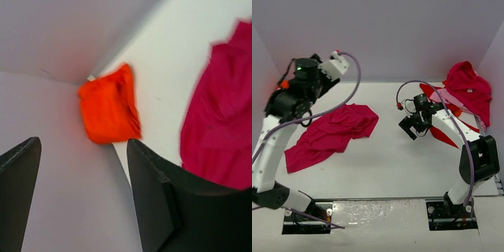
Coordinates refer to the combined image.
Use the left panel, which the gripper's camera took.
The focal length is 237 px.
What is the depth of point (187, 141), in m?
0.508
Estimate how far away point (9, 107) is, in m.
0.582
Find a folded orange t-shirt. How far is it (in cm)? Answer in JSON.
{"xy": [109, 106], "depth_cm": 64.8}
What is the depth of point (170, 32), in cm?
58.0
